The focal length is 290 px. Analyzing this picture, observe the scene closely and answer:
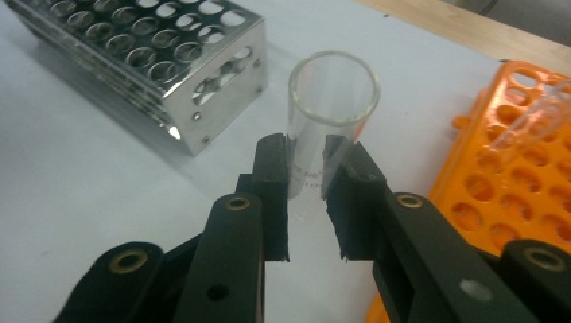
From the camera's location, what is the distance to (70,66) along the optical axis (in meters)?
0.300

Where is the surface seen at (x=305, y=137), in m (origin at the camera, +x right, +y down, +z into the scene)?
(0.005, -0.006, 0.074)

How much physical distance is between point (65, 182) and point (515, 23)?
1781 mm

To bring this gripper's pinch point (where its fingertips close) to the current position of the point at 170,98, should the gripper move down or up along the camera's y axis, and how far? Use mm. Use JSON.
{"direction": "up", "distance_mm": 47}

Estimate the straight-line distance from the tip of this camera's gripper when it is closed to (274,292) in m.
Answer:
0.116

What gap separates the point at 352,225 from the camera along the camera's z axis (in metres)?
0.081

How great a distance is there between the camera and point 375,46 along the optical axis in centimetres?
31.2

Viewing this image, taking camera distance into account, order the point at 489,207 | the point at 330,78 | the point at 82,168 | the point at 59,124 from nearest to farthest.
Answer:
the point at 330,78 < the point at 489,207 < the point at 82,168 < the point at 59,124

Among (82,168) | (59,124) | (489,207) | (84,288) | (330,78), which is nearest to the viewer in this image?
(84,288)

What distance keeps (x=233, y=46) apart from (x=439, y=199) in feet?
0.564

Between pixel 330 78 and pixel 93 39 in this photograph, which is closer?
pixel 330 78

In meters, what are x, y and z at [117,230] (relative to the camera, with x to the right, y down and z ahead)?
(-0.124, 0.052, 0.215)

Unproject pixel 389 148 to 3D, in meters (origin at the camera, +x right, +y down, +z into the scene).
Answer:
(0.089, -0.011, 0.249)

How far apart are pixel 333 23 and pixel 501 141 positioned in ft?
0.721

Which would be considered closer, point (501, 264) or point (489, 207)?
point (501, 264)

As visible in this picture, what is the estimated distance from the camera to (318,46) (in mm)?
313

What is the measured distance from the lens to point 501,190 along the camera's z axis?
0.177 m

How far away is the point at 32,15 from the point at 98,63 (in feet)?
0.279

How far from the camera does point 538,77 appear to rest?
223 millimetres

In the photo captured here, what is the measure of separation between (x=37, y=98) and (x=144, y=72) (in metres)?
0.168

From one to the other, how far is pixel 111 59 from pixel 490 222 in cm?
26.3

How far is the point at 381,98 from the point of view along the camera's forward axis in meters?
0.276

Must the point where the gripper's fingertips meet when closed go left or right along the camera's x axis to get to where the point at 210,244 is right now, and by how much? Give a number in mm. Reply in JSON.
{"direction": "left", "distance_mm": 24}

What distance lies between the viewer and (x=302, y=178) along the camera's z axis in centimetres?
9.1

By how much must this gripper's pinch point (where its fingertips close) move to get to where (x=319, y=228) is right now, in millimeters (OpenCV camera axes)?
(17, 43, 103)

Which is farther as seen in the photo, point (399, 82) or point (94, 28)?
point (399, 82)

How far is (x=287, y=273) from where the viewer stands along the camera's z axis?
0.655 ft
